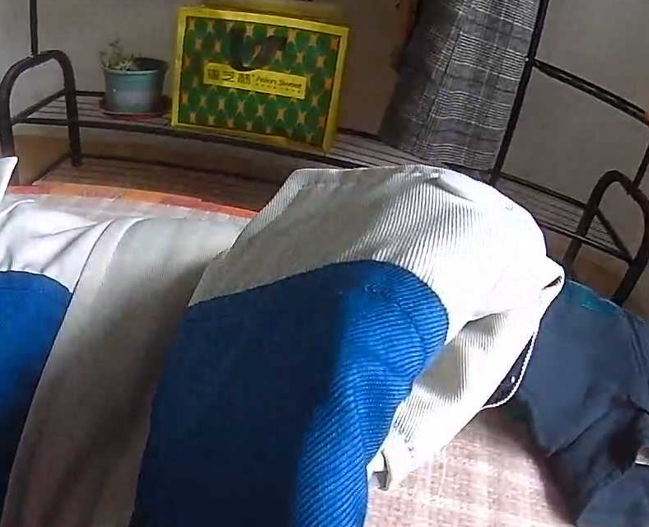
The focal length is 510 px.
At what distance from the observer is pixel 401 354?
0.301 ft

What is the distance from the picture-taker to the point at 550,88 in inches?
49.92

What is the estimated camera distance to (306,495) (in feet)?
0.21

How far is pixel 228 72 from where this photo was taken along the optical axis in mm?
974

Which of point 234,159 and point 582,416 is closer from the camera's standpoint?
point 582,416

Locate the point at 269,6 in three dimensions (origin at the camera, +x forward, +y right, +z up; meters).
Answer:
(0.968, -0.081, 0.542)

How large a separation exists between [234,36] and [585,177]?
1.00m

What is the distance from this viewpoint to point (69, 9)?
47.30 inches

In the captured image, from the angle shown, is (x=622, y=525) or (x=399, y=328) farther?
(x=622, y=525)

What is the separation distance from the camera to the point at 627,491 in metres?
0.32

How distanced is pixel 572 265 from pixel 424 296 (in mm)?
1408

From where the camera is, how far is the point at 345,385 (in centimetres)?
7.9

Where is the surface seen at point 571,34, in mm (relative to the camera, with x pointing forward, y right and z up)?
(1182, 698, 660)

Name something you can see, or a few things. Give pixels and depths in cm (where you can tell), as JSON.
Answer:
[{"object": "dark navy garment", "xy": [630, 422], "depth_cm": 34.5}, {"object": "potted plant", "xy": [133, 81], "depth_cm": 103.6}, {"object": "black metal clothes rack", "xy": [36, 86]}, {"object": "yellow-green box", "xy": [260, 77], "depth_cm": 97.3}]

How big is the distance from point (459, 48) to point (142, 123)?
66.9 cm

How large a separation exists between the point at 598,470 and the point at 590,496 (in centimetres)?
2.5

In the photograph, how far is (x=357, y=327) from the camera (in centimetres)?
8.8

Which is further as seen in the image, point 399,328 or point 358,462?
point 399,328
